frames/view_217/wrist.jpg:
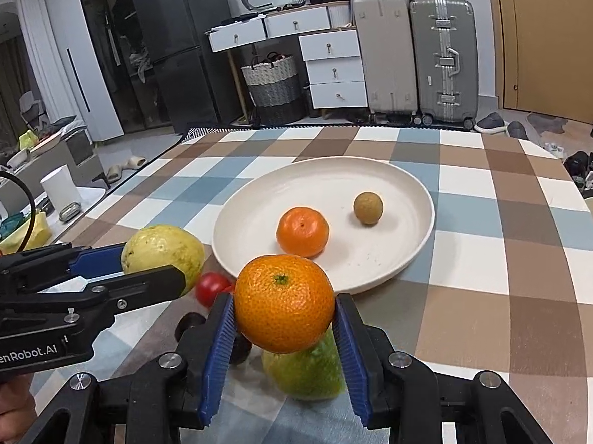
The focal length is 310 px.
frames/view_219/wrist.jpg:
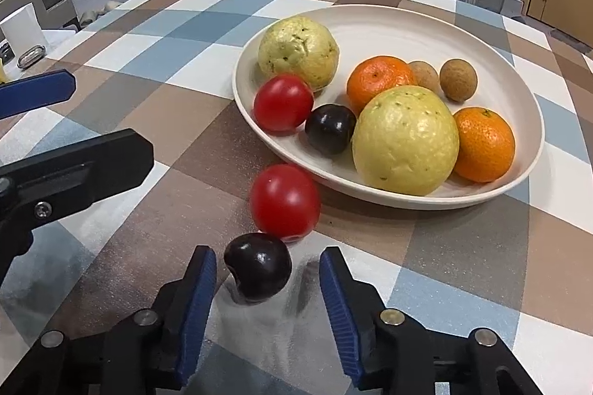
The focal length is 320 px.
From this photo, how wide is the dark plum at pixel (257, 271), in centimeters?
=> 2.3 cm
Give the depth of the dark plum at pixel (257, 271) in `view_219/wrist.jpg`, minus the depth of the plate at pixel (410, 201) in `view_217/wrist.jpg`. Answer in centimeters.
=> -16.0 cm
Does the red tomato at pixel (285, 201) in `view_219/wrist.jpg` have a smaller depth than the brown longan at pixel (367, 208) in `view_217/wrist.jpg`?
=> yes
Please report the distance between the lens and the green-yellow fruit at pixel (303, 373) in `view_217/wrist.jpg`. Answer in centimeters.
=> 13.6 cm
